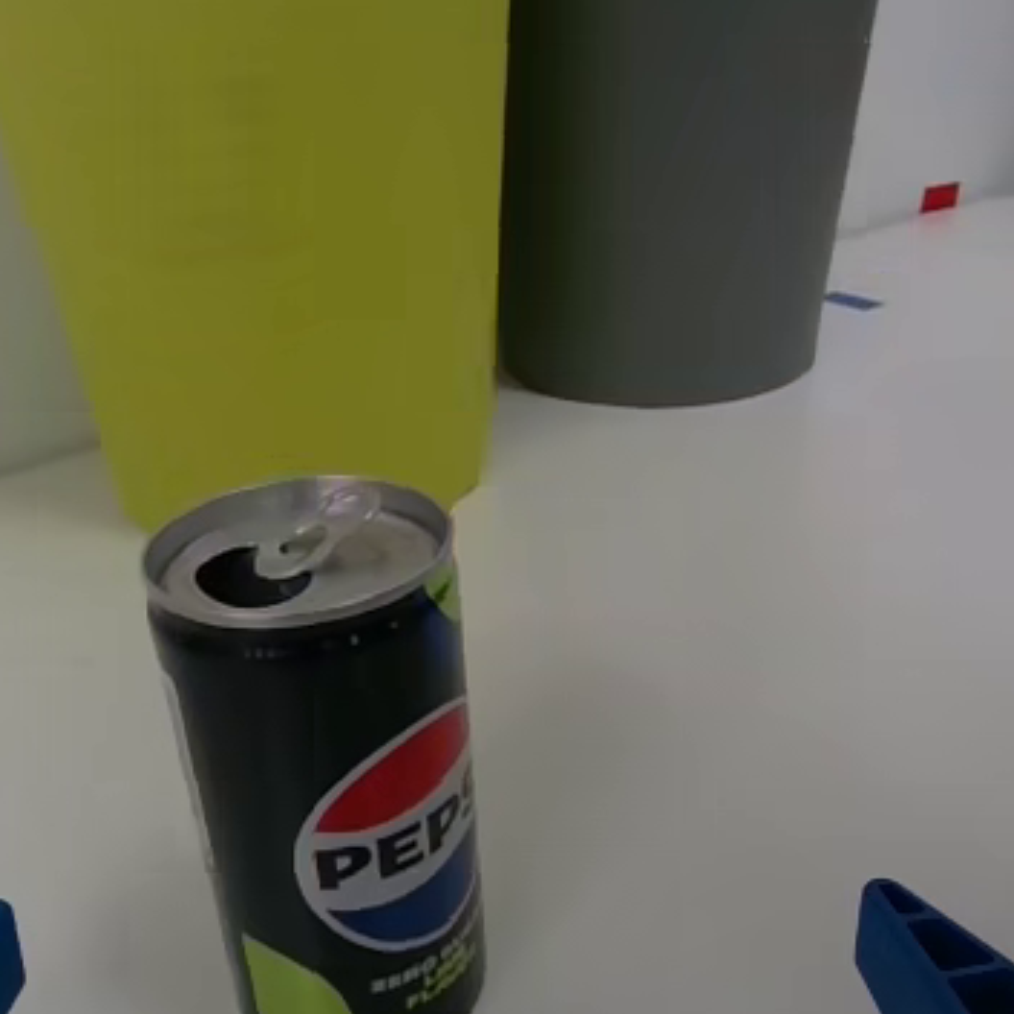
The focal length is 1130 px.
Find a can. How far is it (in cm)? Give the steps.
Position in the image: (324, 784)
Endpoints: (187, 788), (472, 765)
Apparent size = √((472 − 187)² + (788 − 765)²) = 286 px
Physical size ≈ 5.0 cm
Distance = focal length × physical size / apparent size = 1130 × 5.0 / 286 = 19.8 cm
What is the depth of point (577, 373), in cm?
54.0
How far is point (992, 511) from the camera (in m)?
0.41
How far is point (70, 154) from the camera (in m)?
0.36
